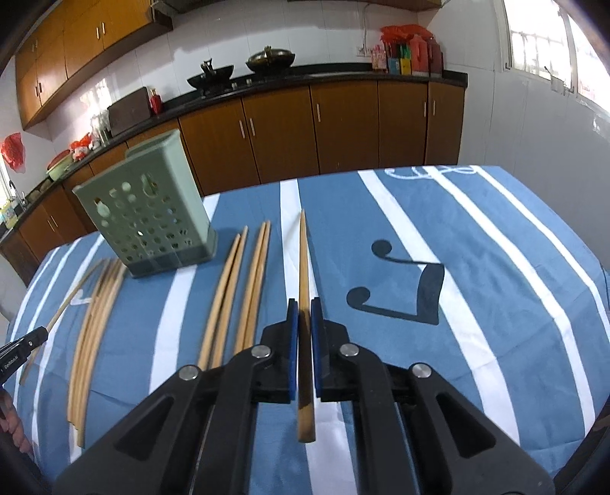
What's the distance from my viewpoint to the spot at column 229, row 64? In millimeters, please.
Roughly 1273 millimeters from the viewpoint.
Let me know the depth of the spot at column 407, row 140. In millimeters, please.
I'd say 1366 millimeters.
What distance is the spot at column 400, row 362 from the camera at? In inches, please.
Maybe 5.9 inches.
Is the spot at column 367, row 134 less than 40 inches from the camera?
no
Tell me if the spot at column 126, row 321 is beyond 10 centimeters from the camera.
yes
